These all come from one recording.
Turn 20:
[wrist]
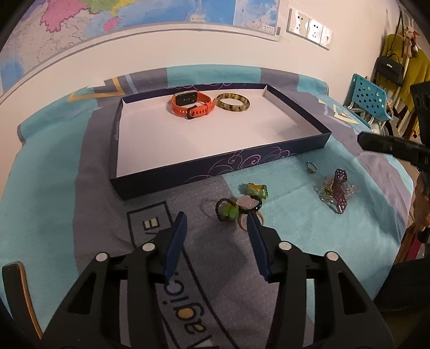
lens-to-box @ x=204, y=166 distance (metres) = 0.151
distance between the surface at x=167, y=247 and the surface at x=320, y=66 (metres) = 0.724
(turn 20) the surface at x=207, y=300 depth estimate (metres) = 0.094
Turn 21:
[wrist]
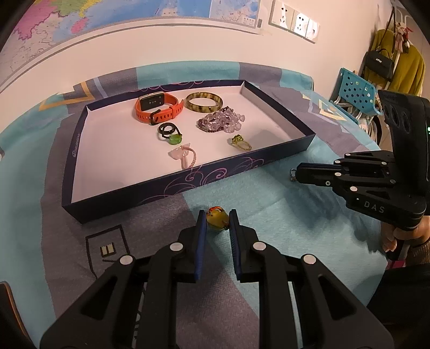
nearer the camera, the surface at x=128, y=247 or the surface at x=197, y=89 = surface at x=128, y=247
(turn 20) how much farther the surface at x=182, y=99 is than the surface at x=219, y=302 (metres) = 0.160
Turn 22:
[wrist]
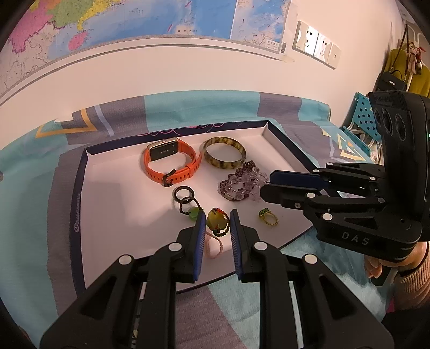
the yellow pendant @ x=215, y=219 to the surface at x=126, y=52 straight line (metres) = 0.284
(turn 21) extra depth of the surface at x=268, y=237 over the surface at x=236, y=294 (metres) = 0.033
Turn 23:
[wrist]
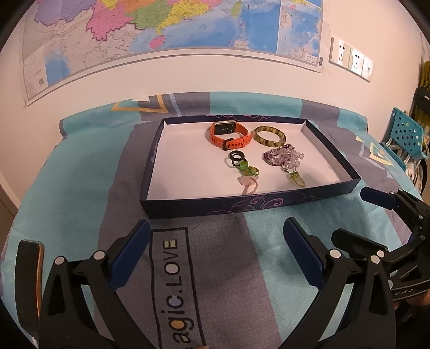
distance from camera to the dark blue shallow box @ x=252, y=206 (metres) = 0.171
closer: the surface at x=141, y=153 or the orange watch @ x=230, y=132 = surface at x=141, y=153
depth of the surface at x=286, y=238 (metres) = 0.104
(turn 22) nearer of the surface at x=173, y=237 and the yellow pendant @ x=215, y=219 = yellow pendant @ x=215, y=219
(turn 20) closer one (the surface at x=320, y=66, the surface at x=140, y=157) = surface at x=140, y=157
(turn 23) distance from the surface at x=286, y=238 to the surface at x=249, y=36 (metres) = 0.395
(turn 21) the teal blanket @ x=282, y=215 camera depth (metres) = 0.148
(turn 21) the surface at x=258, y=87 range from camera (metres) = 0.334
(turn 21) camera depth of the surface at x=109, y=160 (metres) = 0.158
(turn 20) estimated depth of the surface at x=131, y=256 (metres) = 0.066
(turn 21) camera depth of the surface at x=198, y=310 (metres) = 0.087
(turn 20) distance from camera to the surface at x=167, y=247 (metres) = 0.078
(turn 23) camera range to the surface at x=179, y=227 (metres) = 0.162
